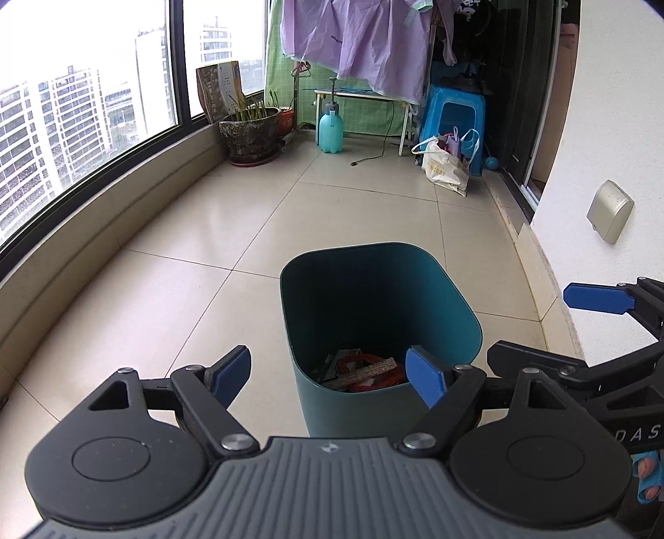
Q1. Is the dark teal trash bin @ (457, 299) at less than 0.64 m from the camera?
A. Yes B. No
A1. A. Yes

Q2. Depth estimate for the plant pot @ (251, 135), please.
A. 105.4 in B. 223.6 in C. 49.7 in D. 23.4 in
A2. C. 49.7 in

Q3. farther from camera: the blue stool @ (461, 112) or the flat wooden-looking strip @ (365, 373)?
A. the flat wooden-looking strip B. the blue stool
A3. B. the blue stool

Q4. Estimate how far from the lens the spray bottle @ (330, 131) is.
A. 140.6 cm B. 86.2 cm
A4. A. 140.6 cm

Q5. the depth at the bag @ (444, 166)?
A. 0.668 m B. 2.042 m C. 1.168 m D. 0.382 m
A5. C. 1.168 m

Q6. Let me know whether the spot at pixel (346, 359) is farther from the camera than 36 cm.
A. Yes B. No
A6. A. Yes

